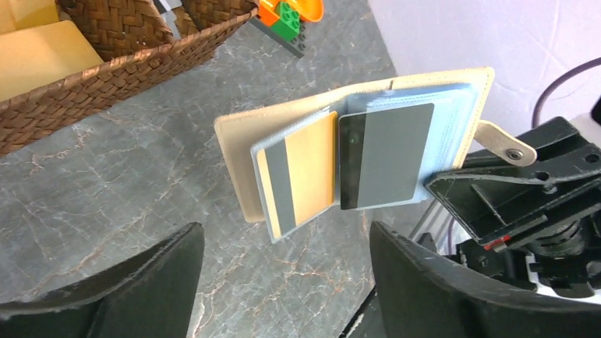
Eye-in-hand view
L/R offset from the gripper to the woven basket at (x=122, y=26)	107 millimetres to the left.
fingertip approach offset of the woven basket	143 millimetres.
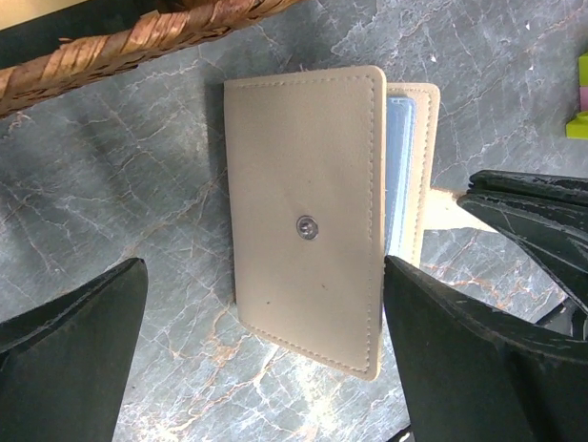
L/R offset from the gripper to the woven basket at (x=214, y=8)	9 millimetres to the left.
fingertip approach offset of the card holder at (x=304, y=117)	34 millimetres.
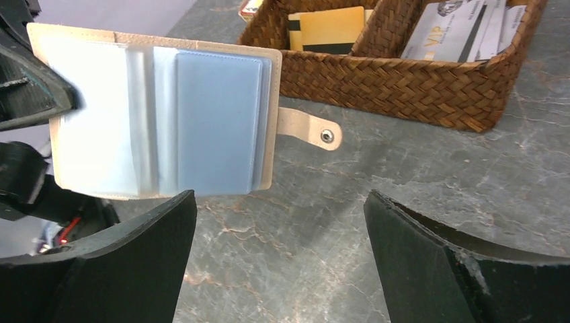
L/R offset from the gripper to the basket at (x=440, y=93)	122 millimetres to the right.
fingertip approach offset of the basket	99 millimetres.
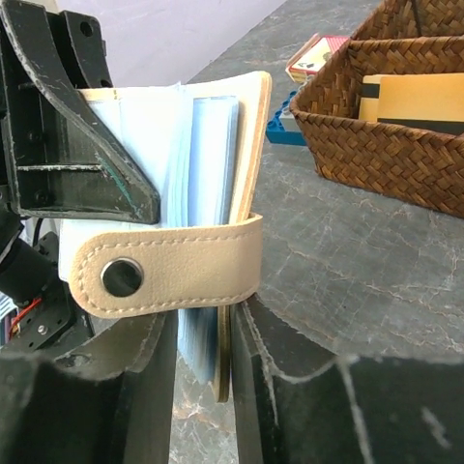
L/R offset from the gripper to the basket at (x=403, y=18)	190 millimetres to the right.
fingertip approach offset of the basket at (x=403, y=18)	330 millimetres.
